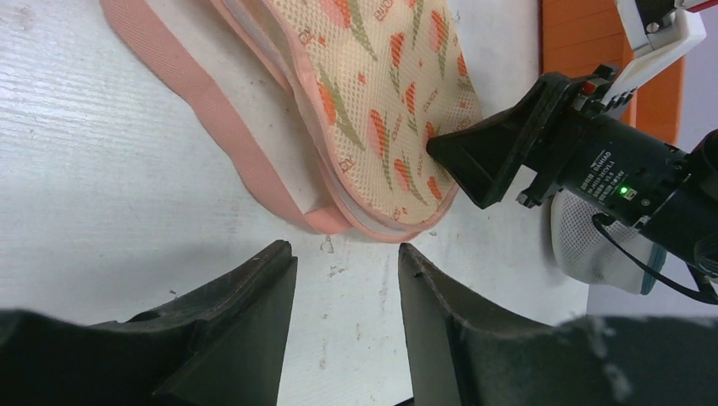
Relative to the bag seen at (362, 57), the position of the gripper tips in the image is lower.
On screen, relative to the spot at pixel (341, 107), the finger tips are lower.
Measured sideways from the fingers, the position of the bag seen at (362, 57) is 7 millimeters to the right.
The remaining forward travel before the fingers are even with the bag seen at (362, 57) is 125 millimeters.
